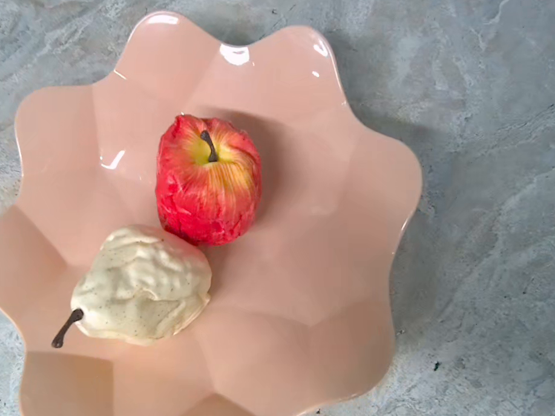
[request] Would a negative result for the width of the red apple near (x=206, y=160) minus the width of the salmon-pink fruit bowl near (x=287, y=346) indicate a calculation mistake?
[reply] no
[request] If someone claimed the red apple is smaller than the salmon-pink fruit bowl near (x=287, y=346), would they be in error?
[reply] no
